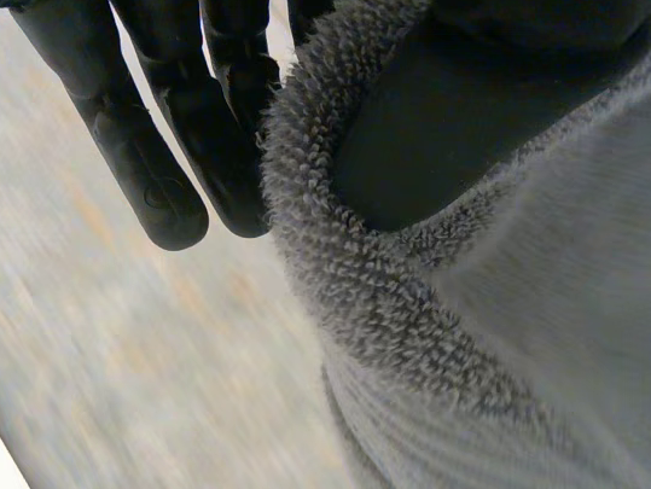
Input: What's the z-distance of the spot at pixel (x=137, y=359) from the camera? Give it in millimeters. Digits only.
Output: 573
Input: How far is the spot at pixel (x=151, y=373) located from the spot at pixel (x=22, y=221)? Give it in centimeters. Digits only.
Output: 23.6
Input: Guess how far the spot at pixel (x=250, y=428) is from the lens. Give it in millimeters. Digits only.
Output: 619
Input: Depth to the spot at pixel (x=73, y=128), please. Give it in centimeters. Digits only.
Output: 54.1
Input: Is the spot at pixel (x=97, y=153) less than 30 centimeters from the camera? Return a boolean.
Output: False
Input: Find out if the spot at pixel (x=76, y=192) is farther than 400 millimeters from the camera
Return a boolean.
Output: True
